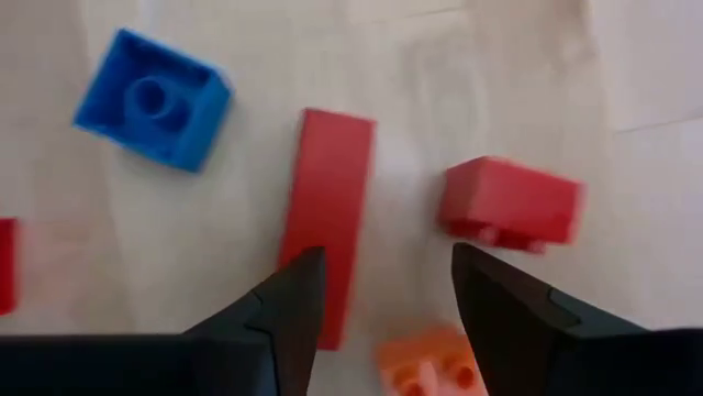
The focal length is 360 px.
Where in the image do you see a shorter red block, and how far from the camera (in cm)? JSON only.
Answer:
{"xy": [511, 202], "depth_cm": 10.0}

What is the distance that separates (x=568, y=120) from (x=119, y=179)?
0.17 metres

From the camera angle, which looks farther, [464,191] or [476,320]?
[464,191]

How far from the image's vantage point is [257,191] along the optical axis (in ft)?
0.41

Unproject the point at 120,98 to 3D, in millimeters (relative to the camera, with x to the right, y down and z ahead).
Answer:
(-70, -31, 107)

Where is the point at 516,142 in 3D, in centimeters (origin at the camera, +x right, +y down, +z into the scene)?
(6.2, -2.1, 13.3)

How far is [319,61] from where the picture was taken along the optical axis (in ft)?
0.42

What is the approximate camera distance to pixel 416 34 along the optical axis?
133 mm

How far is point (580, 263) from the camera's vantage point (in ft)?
0.43

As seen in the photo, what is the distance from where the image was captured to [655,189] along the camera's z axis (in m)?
0.14

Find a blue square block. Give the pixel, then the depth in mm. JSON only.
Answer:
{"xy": [153, 98], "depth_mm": 107}

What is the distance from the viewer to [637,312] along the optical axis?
0.13m

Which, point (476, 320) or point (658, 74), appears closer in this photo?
point (476, 320)

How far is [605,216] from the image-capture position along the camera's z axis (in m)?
0.13

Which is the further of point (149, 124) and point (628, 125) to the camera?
point (628, 125)

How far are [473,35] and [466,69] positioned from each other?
0.045ft

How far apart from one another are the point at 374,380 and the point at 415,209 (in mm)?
62

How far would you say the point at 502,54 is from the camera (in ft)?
0.44

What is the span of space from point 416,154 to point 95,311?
0.407ft

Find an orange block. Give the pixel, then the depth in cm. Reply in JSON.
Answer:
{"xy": [417, 369], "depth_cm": 10.8}

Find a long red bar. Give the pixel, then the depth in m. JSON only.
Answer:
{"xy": [327, 215], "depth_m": 0.111}
